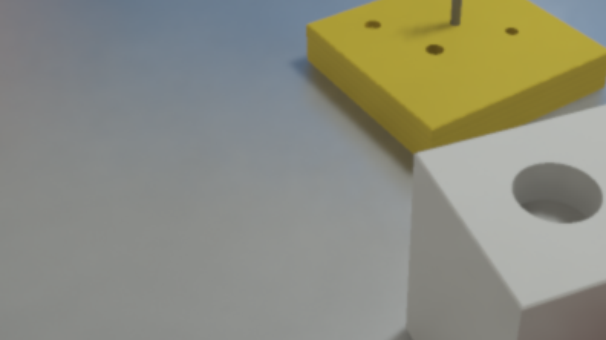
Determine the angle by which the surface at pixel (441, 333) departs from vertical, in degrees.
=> 0°.
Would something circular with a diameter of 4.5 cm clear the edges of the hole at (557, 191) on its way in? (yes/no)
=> No.
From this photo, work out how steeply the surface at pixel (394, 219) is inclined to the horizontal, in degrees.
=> 0°.
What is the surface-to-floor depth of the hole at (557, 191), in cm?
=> 1.2 cm.
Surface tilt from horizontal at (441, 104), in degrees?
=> 0°.
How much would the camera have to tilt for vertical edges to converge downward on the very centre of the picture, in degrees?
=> 49°.
